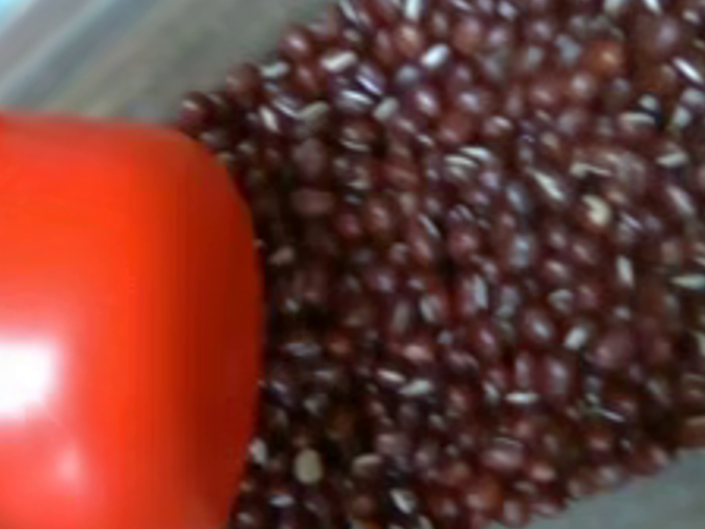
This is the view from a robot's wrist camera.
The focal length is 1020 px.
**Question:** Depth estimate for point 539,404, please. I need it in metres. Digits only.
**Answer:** 0.162

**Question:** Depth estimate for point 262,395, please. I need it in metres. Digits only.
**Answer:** 0.171

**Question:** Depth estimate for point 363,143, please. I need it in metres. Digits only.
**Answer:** 0.168

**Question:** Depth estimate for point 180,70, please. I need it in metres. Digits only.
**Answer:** 0.207

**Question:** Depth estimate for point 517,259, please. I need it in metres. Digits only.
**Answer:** 0.162

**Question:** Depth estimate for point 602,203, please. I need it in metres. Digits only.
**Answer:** 0.157

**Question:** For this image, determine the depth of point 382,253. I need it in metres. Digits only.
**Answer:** 0.167

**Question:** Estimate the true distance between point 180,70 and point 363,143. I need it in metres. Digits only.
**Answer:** 0.057

